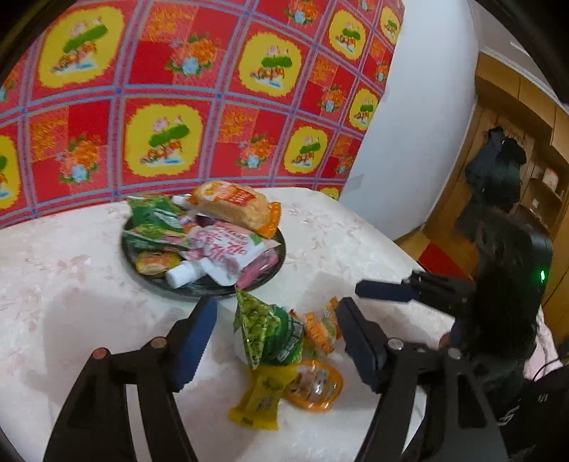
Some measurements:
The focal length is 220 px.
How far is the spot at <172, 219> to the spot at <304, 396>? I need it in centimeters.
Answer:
Approx. 17.1cm.
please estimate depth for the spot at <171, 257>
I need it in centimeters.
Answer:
Approx. 16.5cm.
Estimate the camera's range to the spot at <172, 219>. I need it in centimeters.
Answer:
Approx. 17.0cm.
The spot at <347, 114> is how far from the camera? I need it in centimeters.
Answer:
Approx. 42.9cm.
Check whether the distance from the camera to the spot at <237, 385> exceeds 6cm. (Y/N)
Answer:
Y.
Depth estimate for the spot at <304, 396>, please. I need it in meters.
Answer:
Approx. 0.117m.
